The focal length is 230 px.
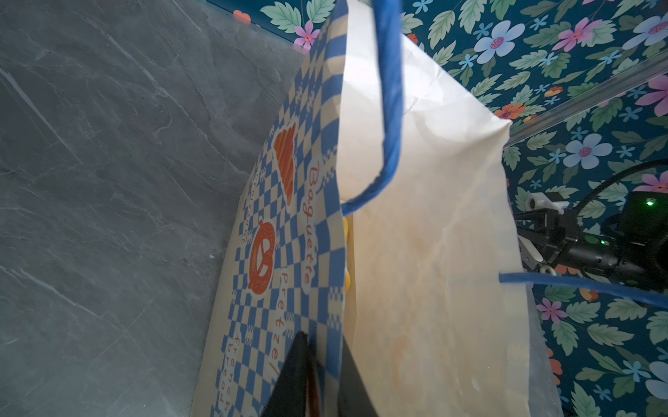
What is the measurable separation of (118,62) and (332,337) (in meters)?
0.444

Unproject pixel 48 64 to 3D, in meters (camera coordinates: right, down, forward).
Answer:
(-0.336, -0.166, 0.286)

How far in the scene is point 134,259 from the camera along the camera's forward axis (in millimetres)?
269

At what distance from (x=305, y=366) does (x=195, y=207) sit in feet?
0.985

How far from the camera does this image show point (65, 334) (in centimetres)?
22.9

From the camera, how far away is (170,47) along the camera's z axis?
1.194 ft

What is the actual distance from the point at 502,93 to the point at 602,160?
0.291m

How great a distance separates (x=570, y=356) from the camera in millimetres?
617

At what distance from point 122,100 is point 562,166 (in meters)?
1.012

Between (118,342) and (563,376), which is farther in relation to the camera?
(563,376)

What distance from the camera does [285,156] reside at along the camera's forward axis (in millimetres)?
122

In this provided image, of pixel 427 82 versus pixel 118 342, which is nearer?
pixel 427 82

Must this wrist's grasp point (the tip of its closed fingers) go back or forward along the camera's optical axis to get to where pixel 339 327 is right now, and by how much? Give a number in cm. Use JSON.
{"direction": "back", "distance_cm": 3.2}

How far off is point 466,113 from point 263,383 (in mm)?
195

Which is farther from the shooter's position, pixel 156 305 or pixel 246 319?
pixel 156 305

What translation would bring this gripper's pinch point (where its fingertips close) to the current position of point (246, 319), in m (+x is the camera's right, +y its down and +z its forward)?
(-0.046, 0.012, 0.048)

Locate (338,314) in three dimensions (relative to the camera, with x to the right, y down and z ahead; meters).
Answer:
(0.004, 0.026, 0.063)

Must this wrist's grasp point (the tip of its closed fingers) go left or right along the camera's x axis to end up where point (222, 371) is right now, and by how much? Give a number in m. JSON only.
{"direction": "left", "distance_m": 0.077}

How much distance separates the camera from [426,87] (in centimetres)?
14.7

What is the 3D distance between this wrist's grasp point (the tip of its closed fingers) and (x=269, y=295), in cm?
3.5

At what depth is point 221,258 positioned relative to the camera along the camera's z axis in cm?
30.9

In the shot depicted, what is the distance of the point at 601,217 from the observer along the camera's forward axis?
590 mm

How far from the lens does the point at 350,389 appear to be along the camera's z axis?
0.065 m

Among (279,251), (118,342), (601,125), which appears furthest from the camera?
(601,125)

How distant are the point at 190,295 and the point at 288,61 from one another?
16.73 inches

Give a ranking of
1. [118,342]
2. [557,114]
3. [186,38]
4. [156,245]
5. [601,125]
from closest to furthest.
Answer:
1. [118,342]
2. [156,245]
3. [186,38]
4. [601,125]
5. [557,114]

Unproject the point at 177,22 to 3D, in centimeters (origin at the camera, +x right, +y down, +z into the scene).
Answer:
(-23.8, -28.5, 38.2)
